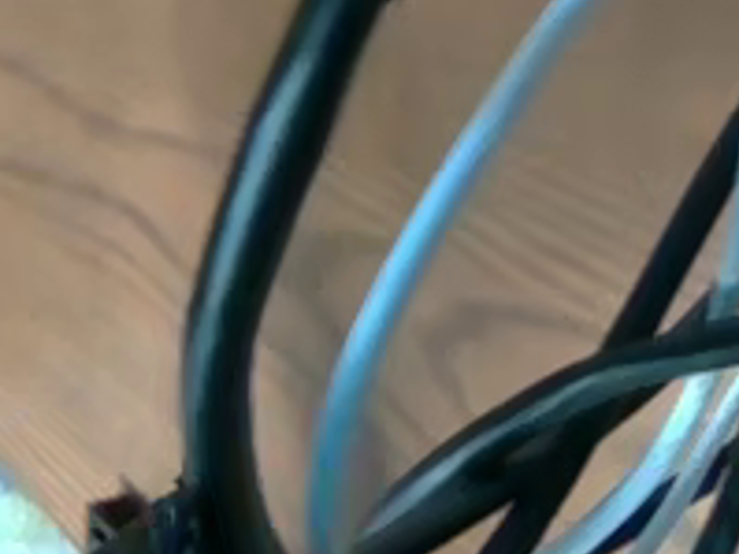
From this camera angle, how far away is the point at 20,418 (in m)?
0.81

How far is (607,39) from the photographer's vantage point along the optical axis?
376 millimetres

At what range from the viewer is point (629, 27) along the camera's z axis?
0.37 m

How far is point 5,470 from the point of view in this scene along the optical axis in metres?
0.83

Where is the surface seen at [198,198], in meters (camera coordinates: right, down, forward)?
(-0.078, -0.039, 0.601)

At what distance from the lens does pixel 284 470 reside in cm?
56.5

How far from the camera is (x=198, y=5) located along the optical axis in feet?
1.91

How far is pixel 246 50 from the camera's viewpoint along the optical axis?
550mm

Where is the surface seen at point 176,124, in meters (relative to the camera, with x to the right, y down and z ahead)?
(-0.090, -0.075, 0.611)

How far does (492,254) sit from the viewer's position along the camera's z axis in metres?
0.43

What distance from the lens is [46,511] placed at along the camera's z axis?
0.79 meters
